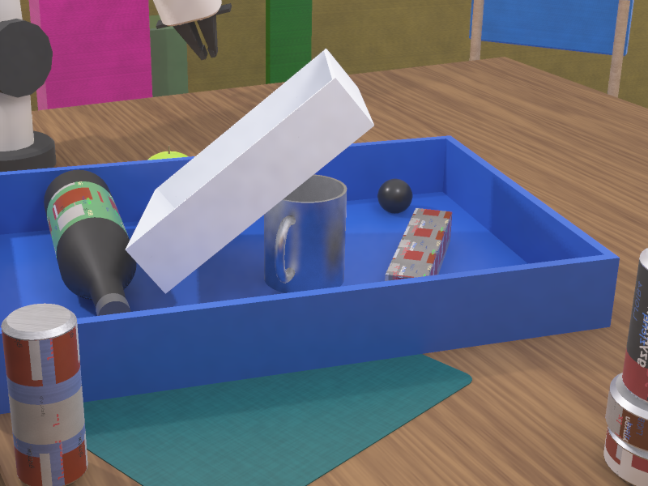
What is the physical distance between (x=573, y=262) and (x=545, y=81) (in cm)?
98.6

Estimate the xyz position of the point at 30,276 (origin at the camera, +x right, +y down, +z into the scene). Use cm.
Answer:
(-31.0, 3.6, 115.8)

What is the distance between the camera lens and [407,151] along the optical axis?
1383mm

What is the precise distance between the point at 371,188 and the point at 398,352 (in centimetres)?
40.7

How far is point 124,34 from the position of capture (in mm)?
2745

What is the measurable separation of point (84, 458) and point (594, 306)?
0.51 metres

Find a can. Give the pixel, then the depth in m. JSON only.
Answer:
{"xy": [45, 394], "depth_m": 0.787}

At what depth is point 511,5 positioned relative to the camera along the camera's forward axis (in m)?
2.91

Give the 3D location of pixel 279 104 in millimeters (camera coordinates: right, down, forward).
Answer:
(-50, -154, 1223)

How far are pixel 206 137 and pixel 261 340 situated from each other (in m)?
0.71

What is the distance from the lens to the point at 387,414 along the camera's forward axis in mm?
929

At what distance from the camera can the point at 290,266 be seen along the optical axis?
111.9 centimetres

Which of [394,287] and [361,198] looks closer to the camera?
[394,287]

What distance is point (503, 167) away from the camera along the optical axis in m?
1.53

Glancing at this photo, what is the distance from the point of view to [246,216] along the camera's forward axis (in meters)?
1.01

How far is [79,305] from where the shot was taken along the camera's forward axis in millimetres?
1098

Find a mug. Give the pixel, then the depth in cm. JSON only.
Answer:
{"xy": [307, 237], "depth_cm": 110.4}

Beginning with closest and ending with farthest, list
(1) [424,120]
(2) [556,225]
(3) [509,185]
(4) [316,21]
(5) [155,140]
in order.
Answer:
1. (2) [556,225]
2. (3) [509,185]
3. (5) [155,140]
4. (1) [424,120]
5. (4) [316,21]

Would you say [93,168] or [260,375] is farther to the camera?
[93,168]
